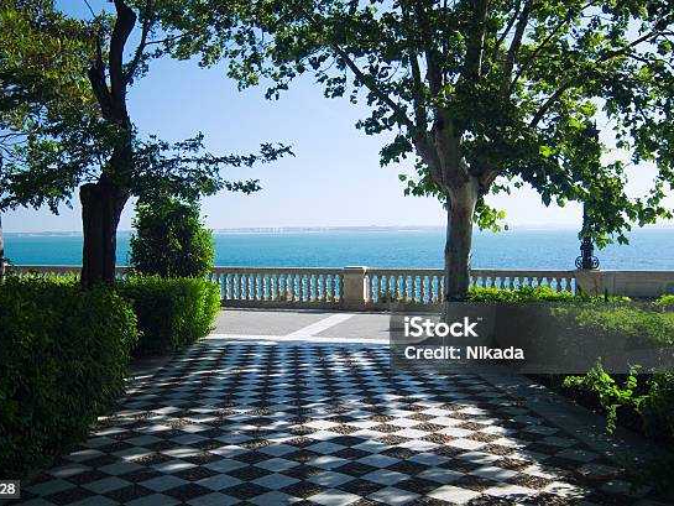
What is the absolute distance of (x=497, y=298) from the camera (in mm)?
10527

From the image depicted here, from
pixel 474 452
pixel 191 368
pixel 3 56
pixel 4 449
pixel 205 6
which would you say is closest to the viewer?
pixel 4 449

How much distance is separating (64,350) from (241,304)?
13.9 meters

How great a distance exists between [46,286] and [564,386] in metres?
6.29

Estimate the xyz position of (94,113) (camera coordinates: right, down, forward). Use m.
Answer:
(-6.33, -3.65, 16.73)

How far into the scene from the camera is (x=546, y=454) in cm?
584

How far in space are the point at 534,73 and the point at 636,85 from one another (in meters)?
1.84

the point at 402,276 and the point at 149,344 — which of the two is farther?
the point at 402,276

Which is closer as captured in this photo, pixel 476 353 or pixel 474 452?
pixel 474 452

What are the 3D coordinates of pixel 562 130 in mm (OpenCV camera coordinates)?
(4078, -2220, 11820)

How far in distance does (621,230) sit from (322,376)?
21.3ft

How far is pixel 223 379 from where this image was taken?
9.38 meters

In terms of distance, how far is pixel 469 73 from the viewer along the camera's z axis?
11.4 m

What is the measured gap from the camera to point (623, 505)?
4.57m

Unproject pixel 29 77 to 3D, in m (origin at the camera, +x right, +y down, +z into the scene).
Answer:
(-4.63, -2.64, 9.62)

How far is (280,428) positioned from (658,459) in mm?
3507

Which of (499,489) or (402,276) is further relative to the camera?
(402,276)

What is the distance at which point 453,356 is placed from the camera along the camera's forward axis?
11263 millimetres

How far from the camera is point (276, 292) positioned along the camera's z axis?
63.7 feet

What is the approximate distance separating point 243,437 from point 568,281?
13068 millimetres

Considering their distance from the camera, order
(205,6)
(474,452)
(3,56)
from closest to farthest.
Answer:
(474,452), (205,6), (3,56)

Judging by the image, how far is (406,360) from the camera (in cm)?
1105

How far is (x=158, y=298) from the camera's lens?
10899 millimetres
